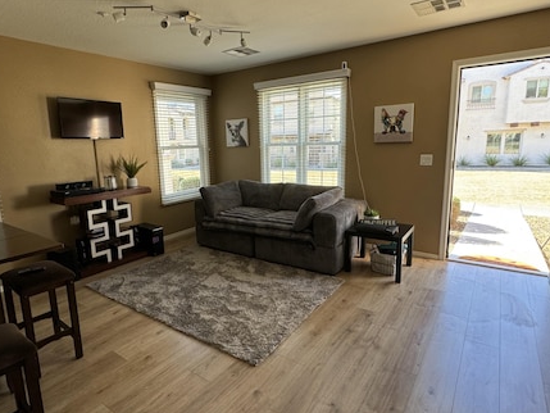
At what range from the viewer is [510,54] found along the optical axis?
3344 millimetres

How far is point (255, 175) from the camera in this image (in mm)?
5227

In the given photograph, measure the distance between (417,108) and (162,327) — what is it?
348cm

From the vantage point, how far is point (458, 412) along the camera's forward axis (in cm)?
184

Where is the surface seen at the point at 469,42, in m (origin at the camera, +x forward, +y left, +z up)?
(3.50, -1.96, 1.67)

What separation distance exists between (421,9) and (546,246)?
3.24 m

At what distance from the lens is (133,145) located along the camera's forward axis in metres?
4.33

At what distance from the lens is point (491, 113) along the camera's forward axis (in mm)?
10348

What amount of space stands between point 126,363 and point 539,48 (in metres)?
4.38

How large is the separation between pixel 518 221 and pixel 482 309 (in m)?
3.27

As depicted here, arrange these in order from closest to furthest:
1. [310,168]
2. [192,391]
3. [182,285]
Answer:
[192,391] < [182,285] < [310,168]

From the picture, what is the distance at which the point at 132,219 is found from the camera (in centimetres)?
442

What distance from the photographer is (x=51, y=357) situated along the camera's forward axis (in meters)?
2.19

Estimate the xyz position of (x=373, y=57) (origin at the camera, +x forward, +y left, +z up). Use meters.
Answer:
(4.00, -1.15, 1.78)

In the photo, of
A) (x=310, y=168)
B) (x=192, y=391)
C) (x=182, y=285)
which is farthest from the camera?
(x=310, y=168)

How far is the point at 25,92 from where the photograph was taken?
322cm

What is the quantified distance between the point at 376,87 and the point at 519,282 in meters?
2.51

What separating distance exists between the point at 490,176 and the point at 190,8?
8406 mm

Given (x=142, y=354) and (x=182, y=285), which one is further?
(x=182, y=285)

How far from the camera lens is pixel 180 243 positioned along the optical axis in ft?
15.7

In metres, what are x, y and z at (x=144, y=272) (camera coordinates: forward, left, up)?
(3.61, 1.49, -0.74)

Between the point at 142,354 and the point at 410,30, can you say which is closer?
the point at 142,354
